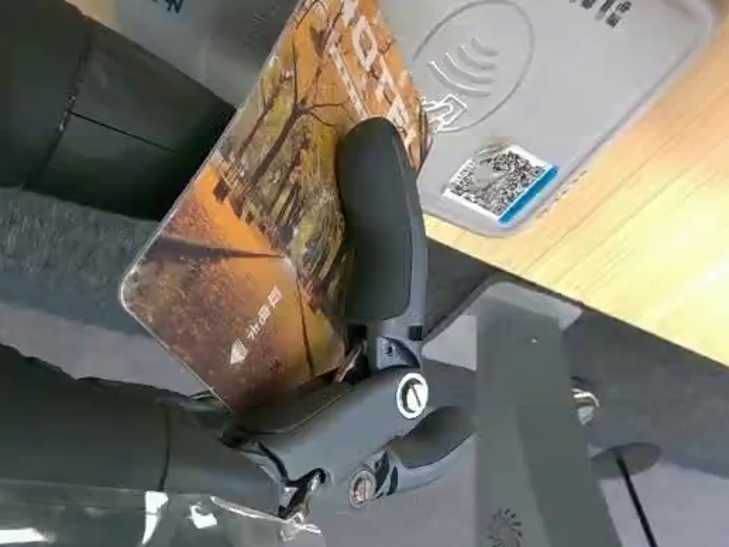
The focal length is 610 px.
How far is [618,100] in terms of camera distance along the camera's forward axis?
146 millimetres

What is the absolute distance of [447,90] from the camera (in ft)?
0.47

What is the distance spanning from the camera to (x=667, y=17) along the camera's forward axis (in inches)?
5.21

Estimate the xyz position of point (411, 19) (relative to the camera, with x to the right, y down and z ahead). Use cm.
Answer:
(1.0, -5.5, 13.1)

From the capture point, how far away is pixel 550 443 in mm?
1214

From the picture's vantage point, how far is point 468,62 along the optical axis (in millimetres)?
139

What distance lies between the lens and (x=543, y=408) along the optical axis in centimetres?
127.3

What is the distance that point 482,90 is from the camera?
0.474 ft

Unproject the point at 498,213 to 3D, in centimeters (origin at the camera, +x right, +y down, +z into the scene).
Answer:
(3.7, -1.7, 17.1)

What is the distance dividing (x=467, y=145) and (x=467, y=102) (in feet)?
0.04

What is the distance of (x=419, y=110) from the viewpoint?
0.471 ft

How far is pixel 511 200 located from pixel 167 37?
0.315 ft

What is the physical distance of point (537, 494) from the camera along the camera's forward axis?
1114mm

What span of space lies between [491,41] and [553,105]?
2.3cm

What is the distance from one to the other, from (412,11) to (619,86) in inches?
2.07

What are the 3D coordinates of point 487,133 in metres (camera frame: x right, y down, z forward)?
(0.030, -0.035, 0.153)
